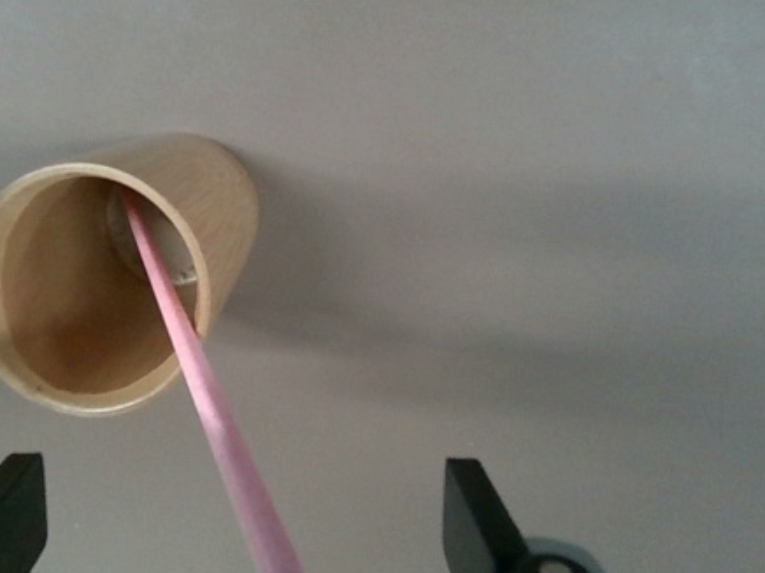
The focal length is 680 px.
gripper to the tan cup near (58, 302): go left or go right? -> left
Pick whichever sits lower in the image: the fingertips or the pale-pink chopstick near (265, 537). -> the pale-pink chopstick near (265, 537)
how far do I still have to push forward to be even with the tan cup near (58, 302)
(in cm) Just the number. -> 11
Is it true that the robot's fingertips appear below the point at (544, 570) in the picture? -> no
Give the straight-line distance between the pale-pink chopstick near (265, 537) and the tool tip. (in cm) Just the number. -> 2
